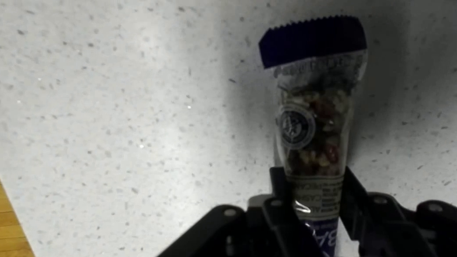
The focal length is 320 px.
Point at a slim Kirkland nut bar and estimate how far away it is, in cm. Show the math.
Location: (314, 55)
Edges: (308, 20), (339, 207)
Size in the image = √((339 − 308)² + (207 − 20)²) = 190 px
True size ≈ 8.2 cm
Distance from the camera = focal length × true size / size in the image = 320 × 8.2 / 190 = 13.8 cm
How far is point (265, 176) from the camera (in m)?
0.186
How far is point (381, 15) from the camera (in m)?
0.152
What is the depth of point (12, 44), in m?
0.152
